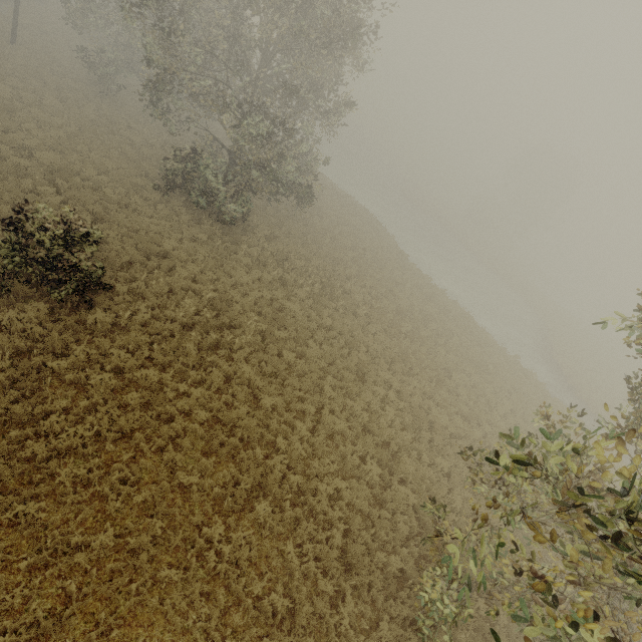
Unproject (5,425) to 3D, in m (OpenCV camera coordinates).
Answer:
(-7.18, 2.39, 7.30)

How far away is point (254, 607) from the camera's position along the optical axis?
7.05m

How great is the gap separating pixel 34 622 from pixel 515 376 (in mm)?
24370

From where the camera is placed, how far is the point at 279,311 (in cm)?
1541

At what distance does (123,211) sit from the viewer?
580 inches

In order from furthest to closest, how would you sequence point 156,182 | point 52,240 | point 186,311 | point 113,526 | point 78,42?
point 78,42, point 156,182, point 186,311, point 52,240, point 113,526

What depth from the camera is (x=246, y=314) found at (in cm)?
1374

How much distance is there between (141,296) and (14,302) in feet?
11.4

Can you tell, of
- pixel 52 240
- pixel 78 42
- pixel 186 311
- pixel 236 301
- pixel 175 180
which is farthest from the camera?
pixel 78 42

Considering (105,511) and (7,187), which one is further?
(7,187)

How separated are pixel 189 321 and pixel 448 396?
12.8m

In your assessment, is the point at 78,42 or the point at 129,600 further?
the point at 78,42

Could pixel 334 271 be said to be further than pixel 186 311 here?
Yes

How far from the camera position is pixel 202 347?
454 inches

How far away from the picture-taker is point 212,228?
1653 centimetres

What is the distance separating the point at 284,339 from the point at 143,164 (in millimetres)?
14678

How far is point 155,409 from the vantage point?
8.98m

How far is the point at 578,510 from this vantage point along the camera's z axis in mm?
2793

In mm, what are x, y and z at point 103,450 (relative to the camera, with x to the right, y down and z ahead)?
(-5312, 3177, 7852)

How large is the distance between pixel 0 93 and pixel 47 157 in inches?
255

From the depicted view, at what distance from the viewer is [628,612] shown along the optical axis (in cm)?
224

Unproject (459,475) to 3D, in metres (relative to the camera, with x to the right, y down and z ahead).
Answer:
(5.26, 5.87, 12.15)
